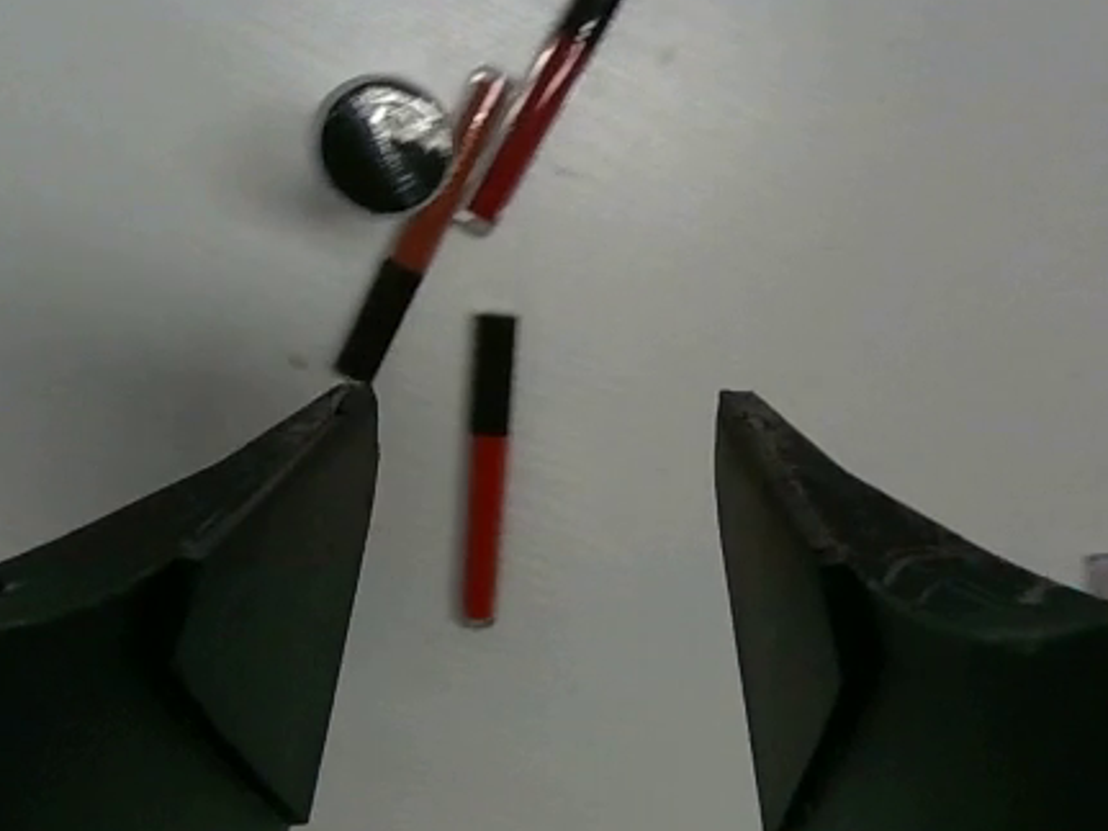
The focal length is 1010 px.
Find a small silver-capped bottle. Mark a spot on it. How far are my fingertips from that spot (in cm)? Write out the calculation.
Where the fingertips would meet: at (540, 411), depth ≈ 14.9 cm
Small silver-capped bottle: at (381, 142), depth ≈ 23.0 cm
Forward = object depth - fingertip depth = 23.0 - 14.9 = 8.1 cm
Right of the fingertips ≈ -3.9 cm
Down from the fingertips ≈ -5.2 cm
Total distance = sqrt(forward^2 + right^2 + down^2) = sqrt(8.1^2 + (-3.9)^2 + (-5.2)^2) = 10.4 cm
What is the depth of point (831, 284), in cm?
36.2
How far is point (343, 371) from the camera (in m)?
0.318
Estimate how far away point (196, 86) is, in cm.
30.2
